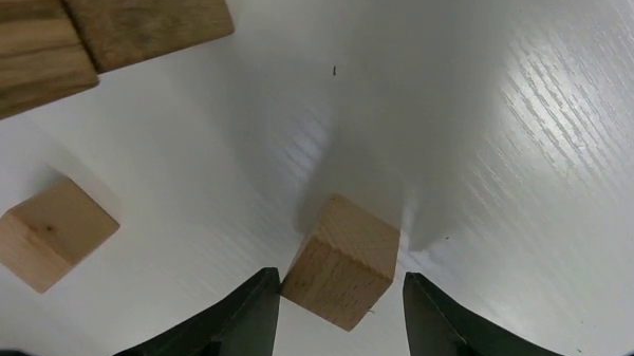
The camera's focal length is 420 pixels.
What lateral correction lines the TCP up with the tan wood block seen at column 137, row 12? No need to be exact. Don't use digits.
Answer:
left by forty-two millimetres
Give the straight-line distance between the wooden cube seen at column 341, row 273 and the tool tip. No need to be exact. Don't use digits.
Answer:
nineteen millimetres
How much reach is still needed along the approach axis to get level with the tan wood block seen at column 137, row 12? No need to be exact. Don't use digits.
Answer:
twelve millimetres
